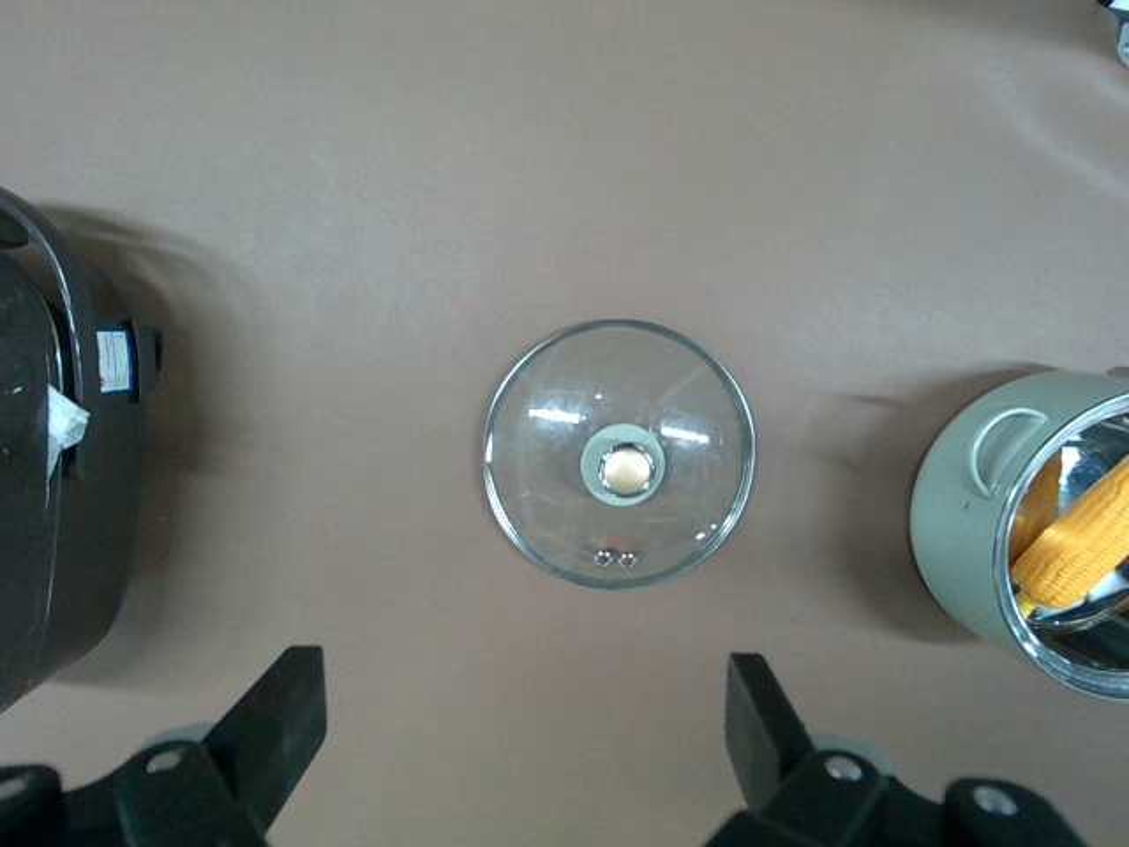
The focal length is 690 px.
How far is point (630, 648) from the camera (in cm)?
63.1
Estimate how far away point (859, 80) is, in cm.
57.8
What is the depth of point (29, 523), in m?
0.439
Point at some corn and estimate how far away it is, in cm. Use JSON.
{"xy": [1080, 532], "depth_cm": 53.7}
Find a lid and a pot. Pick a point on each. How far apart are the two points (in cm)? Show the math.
Lid: at (618, 532), depth ≈ 61.5 cm
Pot: at (962, 532), depth ≈ 53.0 cm
Offset in the image plane ≈ 26.3 cm
Depth offset = 61.5 − 53.0 = 8.5 cm
Straight-line distance = √(offset in the image plane² + depth offset²) = √(26.3² + 8.5²) = 27.6 cm
